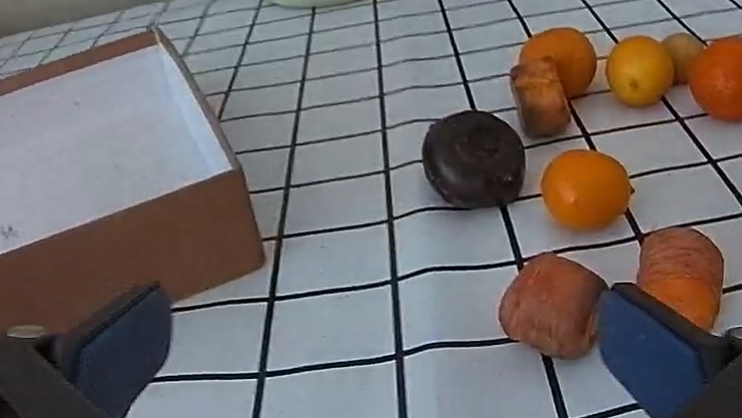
Sweeping your eyes across from the right edge, would the empty brown cardboard box @ x=36, y=280 be seen after or before the midpoint?
(a) before
(b) after
(b) after
Which way should the gripper drift, left or right, to bump into the empty brown cardboard box @ x=36, y=280?
(a) left
(b) right
(a) left
